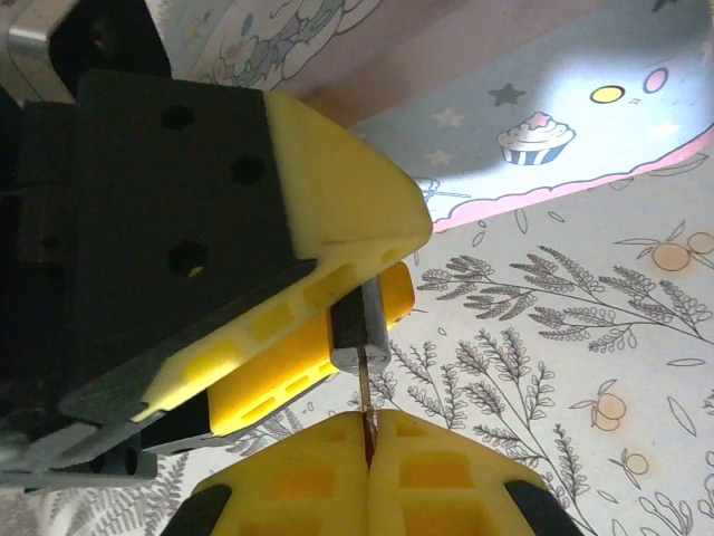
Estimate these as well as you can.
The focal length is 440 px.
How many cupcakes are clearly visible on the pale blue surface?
There is one cupcake clearly visible on the pale blue surface.
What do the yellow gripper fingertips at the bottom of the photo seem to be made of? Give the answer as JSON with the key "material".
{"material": "soft plastic or rubber"}
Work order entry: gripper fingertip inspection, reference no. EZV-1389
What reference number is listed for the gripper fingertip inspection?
The reference number listed is EZV-1389.
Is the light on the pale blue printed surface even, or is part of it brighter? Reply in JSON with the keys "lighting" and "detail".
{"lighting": "uneven", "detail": "a bright patch of light falls on part of the blue surface, while other parts are in shadow"}
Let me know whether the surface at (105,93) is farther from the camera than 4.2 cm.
Yes
